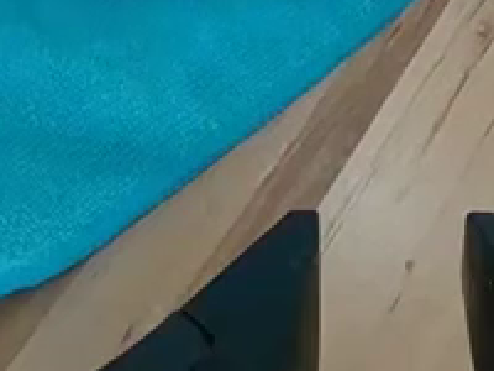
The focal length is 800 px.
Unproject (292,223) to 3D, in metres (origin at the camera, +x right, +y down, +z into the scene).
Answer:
(0.006, 0.005, 0.100)

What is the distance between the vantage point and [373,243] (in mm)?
229

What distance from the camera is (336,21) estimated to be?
0.802ft

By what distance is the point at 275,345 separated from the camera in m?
0.070

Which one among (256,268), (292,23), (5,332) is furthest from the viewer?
(292,23)

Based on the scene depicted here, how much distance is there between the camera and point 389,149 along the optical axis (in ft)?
0.778

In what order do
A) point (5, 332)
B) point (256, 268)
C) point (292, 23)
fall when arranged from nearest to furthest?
1. point (256, 268)
2. point (5, 332)
3. point (292, 23)

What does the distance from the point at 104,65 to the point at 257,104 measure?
0.046m

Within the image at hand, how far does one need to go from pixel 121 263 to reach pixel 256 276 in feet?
0.473

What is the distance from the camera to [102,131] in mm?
229

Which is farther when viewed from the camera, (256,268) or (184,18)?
(184,18)

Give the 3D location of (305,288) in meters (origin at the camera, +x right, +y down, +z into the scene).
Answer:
(0.006, 0.010, 0.084)

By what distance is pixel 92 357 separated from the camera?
217mm

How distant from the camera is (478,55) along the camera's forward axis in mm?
247

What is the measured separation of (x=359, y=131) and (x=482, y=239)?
0.142m

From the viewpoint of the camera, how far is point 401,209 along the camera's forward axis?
9.13 inches

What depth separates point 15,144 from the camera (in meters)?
0.227

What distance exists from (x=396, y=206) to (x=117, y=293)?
0.082m

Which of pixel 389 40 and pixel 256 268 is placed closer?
pixel 256 268

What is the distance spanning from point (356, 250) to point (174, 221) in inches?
2.05

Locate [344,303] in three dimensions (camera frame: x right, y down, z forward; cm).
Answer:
(2.7, 3.2, 22.4)

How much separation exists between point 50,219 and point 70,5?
6.5 cm
